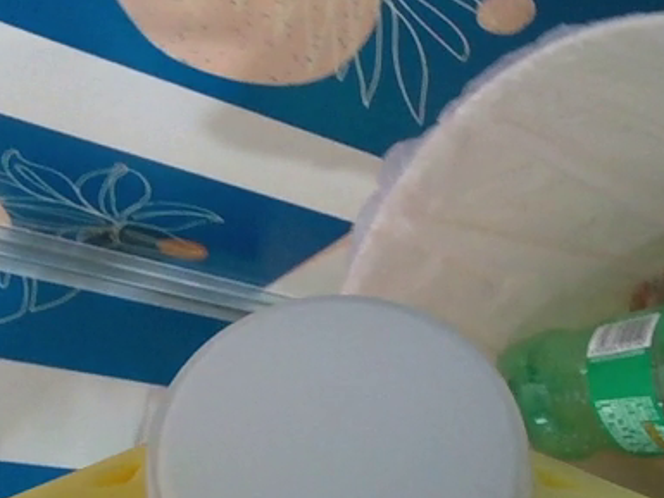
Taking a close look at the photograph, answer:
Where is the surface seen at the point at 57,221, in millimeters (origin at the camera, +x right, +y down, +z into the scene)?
(-305, -31, 751)

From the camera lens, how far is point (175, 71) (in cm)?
48.3

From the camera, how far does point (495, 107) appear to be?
26.3cm

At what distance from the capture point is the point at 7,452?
73.3cm

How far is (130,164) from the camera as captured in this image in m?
0.62

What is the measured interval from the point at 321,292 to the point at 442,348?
0.83 metres

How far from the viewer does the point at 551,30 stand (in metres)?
0.41

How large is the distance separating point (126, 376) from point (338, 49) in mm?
532

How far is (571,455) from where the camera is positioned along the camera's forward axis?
310 mm

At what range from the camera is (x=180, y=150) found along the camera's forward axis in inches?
23.09

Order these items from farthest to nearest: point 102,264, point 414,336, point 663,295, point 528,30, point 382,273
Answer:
point 102,264, point 528,30, point 663,295, point 382,273, point 414,336

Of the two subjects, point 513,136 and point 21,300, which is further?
point 21,300

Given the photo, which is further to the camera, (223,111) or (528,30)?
(223,111)

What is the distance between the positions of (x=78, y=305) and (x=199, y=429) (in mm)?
804

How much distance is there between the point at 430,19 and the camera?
415 mm

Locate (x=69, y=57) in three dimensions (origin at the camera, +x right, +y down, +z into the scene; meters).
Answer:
(-0.186, -0.136, 0.477)
